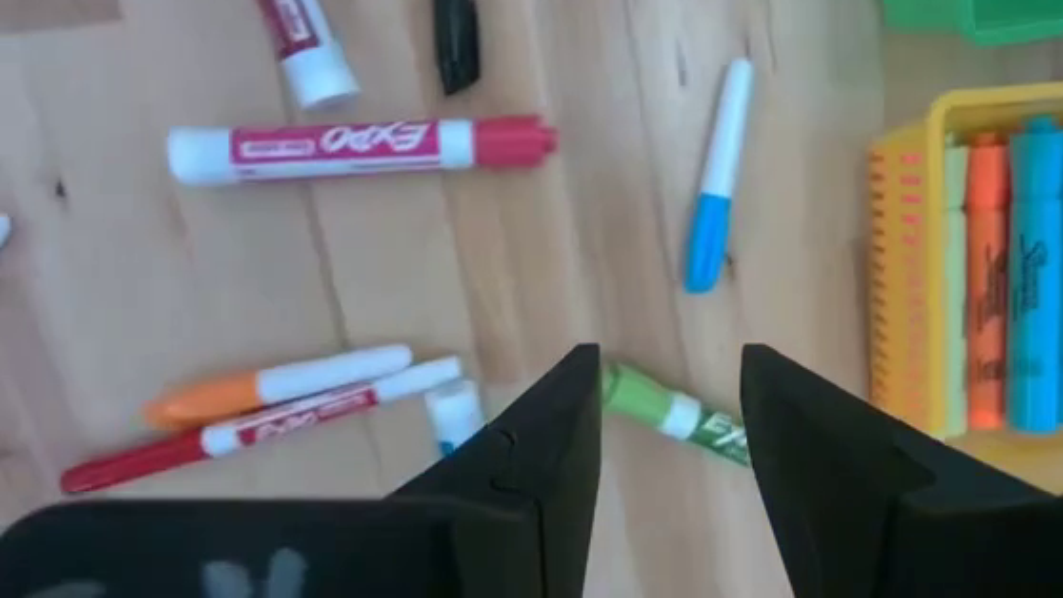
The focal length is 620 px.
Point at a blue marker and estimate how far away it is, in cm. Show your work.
Position in the image: (713, 214)
Opposite edges: (698, 291), (744, 60)
Size in the image = sqrt((744 - 698)^2 + (291 - 60)^2) = 236 px
Physical size ≈ 8.7 cm
Depth = focal length * physical size / size in the image = 620 * 8.7 / 236 = 22.9 cm
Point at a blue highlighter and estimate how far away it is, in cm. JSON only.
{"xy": [1039, 147], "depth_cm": 22.2}
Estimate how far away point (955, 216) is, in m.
0.24
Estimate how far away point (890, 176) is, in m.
0.22
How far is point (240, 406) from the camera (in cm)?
21.2
